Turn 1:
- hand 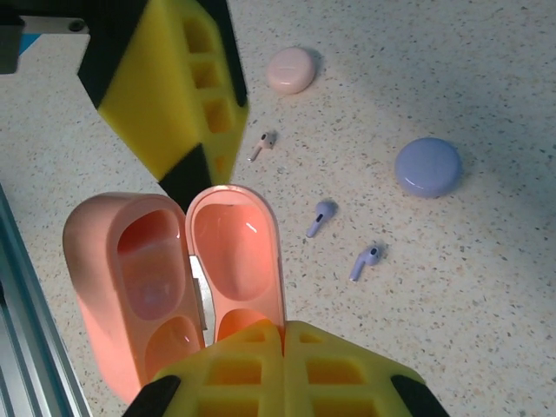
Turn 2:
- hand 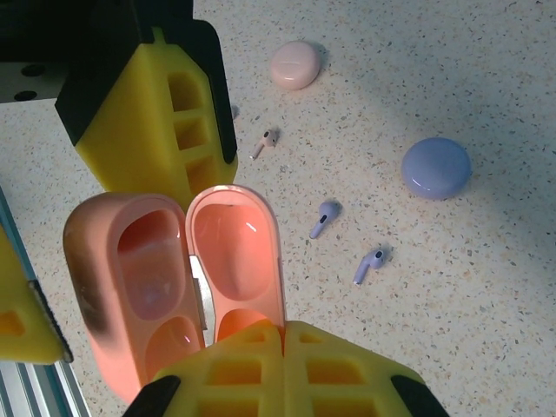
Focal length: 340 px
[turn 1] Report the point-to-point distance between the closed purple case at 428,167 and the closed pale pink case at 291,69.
About 0.161 meters.
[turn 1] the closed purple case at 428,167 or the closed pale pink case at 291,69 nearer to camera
That's the closed purple case.
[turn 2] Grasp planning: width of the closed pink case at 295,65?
Around 0.048 meters, I'd say.
